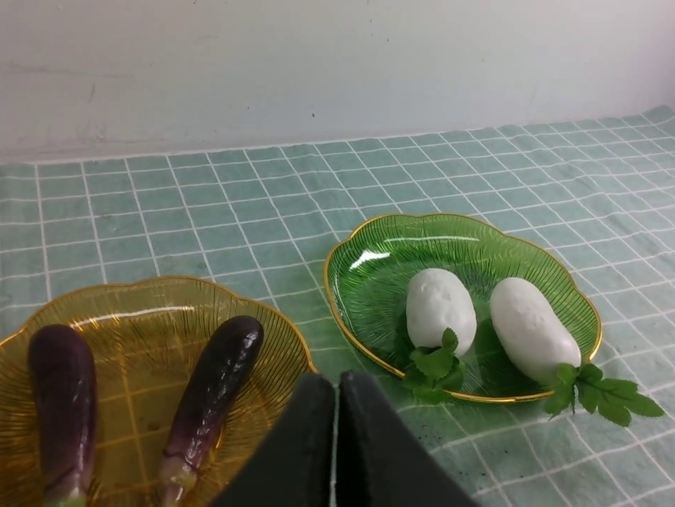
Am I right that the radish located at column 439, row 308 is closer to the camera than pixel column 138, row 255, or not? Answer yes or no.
Yes.
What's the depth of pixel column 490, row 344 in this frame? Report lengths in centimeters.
About 58.5 centimeters.
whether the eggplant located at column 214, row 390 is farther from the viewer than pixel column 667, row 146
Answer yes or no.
No.
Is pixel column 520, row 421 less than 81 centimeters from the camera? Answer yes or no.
Yes.
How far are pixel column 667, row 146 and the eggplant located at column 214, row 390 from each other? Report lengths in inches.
About 32.3 inches.
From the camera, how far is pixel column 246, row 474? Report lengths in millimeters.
About 80 millimeters.
